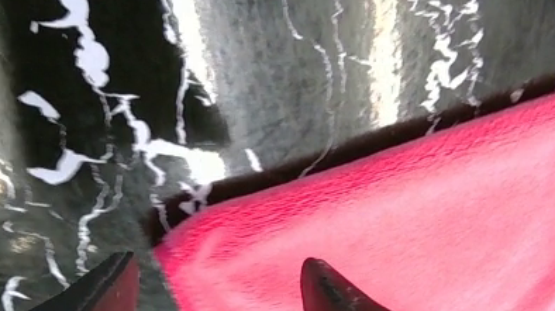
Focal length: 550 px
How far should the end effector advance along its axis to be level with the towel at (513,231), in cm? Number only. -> 5.6
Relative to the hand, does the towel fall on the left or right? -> right
